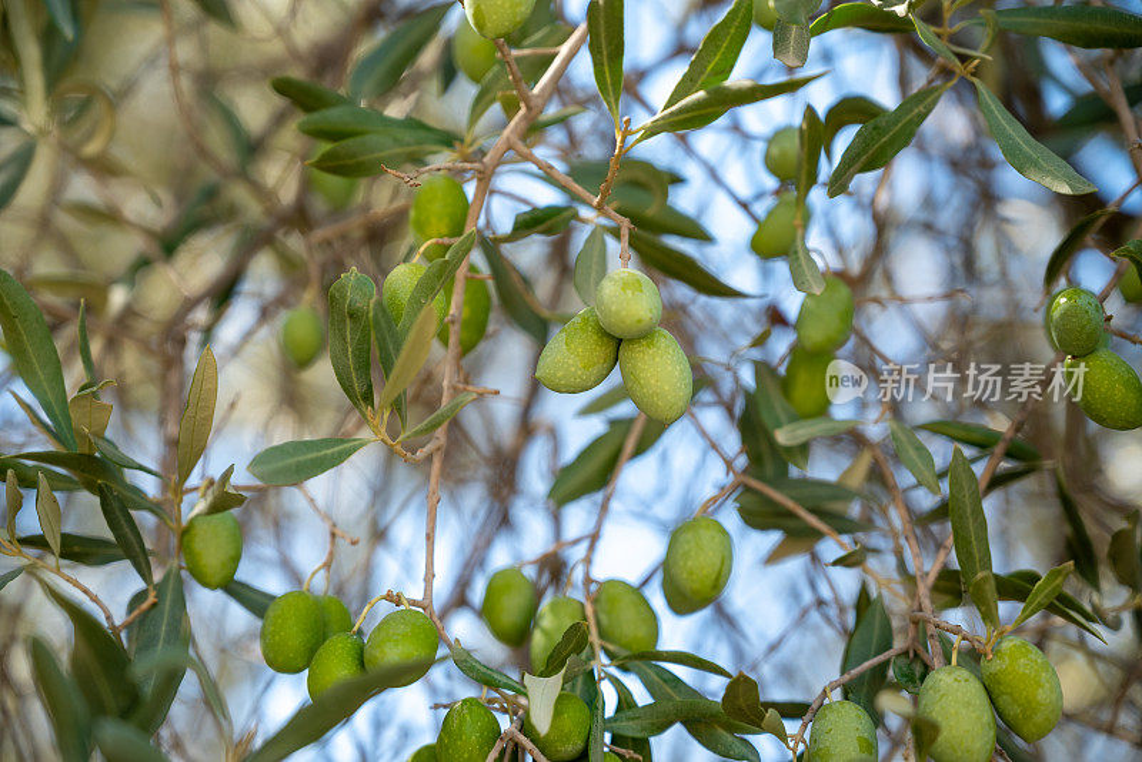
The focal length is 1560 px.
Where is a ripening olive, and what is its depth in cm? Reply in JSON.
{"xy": [1022, 688], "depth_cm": 38.9}
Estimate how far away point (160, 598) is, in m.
0.440
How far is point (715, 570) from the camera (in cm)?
46.1
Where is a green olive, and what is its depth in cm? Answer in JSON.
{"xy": [697, 564], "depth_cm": 46.1}
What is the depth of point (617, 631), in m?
0.464
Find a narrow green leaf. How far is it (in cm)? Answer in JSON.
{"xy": [971, 537], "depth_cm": 41.9}
